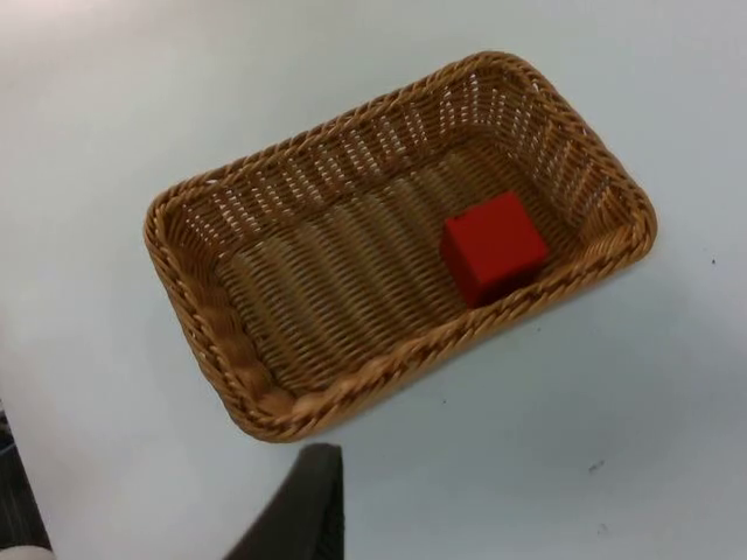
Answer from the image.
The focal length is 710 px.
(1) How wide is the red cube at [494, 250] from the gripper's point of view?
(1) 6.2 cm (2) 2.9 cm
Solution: 1
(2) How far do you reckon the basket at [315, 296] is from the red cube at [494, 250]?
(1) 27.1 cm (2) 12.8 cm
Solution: 2
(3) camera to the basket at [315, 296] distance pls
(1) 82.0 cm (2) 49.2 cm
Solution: 2
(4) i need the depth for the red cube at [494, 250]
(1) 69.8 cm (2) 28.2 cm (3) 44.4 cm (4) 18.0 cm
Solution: 3
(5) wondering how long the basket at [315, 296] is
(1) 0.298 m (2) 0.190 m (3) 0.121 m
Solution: 1
